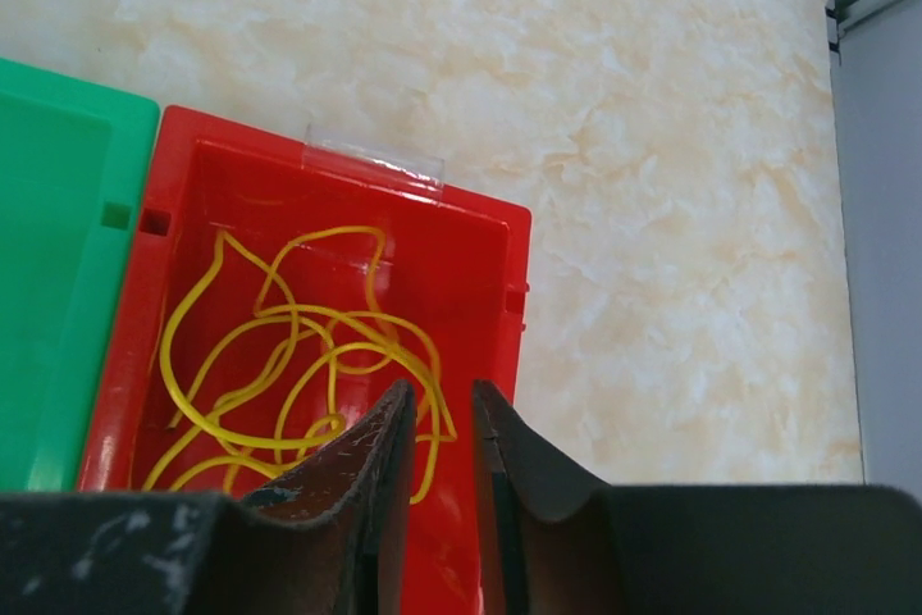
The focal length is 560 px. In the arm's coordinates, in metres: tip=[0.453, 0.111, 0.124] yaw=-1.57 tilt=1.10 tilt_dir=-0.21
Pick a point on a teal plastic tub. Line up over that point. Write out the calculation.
Teal plastic tub: at (33, 140)
Going straight down, the gripper lands at: (360, 399)
Gap right in the image ≈ -0.112 m
Gap up in the image ≈ 0.070 m
Image right, in the arm's axes = (cos(yaw), sin(yaw)) = (cos(-1.57), sin(-1.57)) = (0.001, -1.000)
Image up, in the arm's axes = (-sin(yaw), cos(yaw)) = (1.000, 0.001)
Move = gap right × image right + gap up × image up = -0.112 × (0.001, -1.000) + 0.070 × (1.000, 0.001) = (0.070, 0.112) m
New position = tip + move = (0.453, 0.111) + (0.070, 0.112) = (0.523, 0.223) m
Distance to move = √(0.070² + 0.112²) = 0.132 m
Already lined up (within 0.02 m)? 0.132 ≥ 0.02, so no
